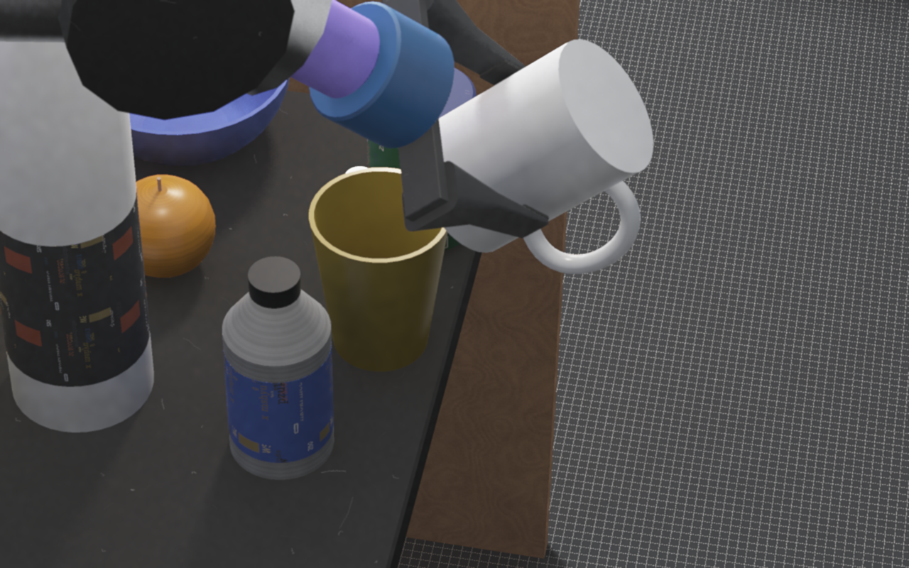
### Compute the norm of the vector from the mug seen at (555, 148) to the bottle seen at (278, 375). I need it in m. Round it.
0.3

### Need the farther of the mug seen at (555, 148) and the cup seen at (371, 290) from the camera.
cup

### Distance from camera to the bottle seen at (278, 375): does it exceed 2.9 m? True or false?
False

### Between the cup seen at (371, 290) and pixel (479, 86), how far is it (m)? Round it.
0.6

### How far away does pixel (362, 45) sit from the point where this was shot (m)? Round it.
1.2

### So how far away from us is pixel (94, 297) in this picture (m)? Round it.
1.5

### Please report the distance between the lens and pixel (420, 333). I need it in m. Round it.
1.6

